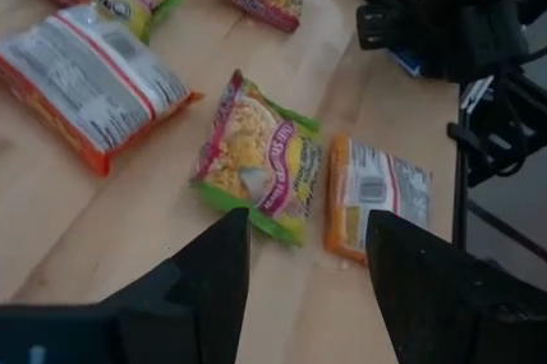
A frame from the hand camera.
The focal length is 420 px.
Input: For the orange-white packet at column 74, row 64, what's the left/right correction for the gripper?
Output: 16.5 cm left
Input: Quick one: in the hand's frame, is the orange-white packet at column 74, row 64 up or down from the tool line, and how far?
Output: 1.3 cm up
Input: What depth would a depth sensor at the camera report for the orange-white packet at column 74, row 64?
Output: 31.7 cm
